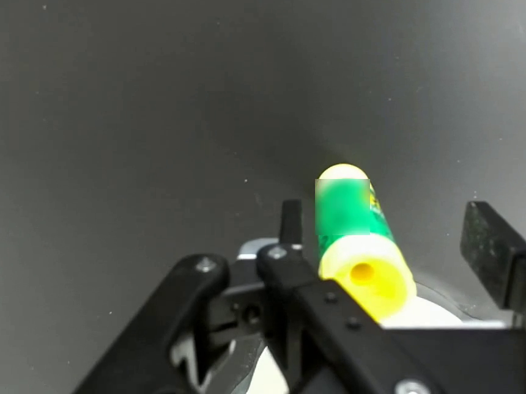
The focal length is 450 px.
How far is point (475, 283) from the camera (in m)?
0.267
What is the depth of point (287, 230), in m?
0.139
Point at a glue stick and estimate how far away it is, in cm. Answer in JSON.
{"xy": [361, 258], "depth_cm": 14.6}
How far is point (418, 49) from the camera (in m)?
0.231
